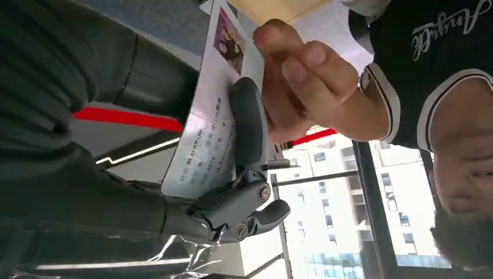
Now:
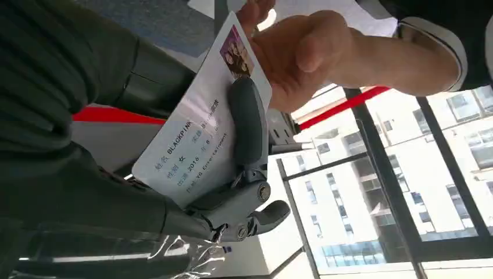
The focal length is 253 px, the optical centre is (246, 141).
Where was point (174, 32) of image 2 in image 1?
[183, 30]
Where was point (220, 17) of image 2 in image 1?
hidden
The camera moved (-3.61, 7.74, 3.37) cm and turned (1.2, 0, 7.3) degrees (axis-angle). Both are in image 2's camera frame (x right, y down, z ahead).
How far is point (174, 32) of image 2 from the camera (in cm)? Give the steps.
Same point in image 1: (183, 30)
Lens distortion: small
Without the rotation = (183, 30) rotated by (-1.2, 0, -7.3) degrees = (170, 45)
Parallax in y = 45 - 32 = 13 px
Pixels from centre = 45 - 141 = -96 px
Depth = (focal length × move down - pixels from centre × move ahead) / parallax = (253 × 7.74 - (-96) × 3.37) / 13 = (1958.22 - (-323.52)) / 13 = 2281.74 / 13 = 175.5 cm
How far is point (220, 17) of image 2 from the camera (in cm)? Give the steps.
Same point in image 1: hidden, so can't triangulate
Depth ≈ 138.2 cm
